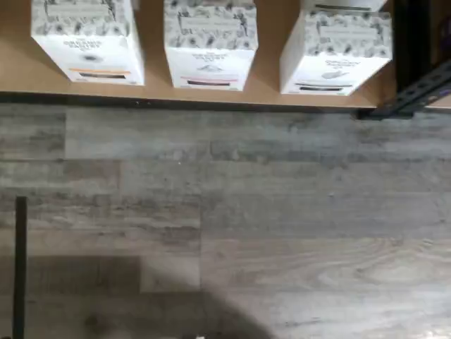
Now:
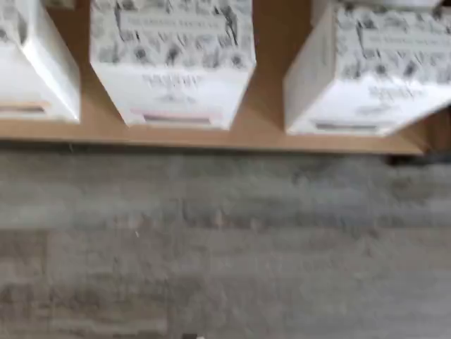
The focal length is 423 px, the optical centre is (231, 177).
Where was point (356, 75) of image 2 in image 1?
[315, 53]
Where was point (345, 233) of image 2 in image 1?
[323, 165]
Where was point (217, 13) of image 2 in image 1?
[235, 18]
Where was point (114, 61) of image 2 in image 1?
[177, 46]
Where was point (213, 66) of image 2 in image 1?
[233, 48]
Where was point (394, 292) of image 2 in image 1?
[356, 206]
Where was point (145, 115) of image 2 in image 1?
[189, 81]
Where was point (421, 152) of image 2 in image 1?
[375, 107]
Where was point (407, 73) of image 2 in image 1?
[346, 51]
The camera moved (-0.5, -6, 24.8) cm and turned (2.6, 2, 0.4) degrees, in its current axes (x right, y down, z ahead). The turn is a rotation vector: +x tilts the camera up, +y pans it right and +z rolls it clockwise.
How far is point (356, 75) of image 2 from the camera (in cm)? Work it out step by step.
In image 1: (315, 53)
Lens distortion: small
Without the rotation = (315, 53) rotated by (-2.6, -2, -0.4) degrees = (298, 74)
Shift in x = 298 - 356 = -58 px
Pixels from centre = 298 - 231 = 67 px
Depth = (focal length · move right - pixels from centre · move ahead) / shift = (423 · (-0.5) - 67 · 24.8) / (-58) = (-211.5 - 1661.6) / (-58) = -1873.1 / (-58) = 32.3 cm
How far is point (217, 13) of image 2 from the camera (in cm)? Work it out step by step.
In image 1: (235, 18)
Lens distortion: small
Without the rotation = (235, 18) rotated by (-2.6, -2, -0.4) degrees = (219, 40)
Shift in y = 40 - 13 = 27 px
Pixels from centre = 40 - 177 = -137 px
Depth = (focal length · move down - pixels from centre · move ahead) / shift = (423 · (-6) - (-137) · 24.8) / 27 = (-2538 - (-3397.6)) / 27 = 859.6 / 27 = 31.8 cm
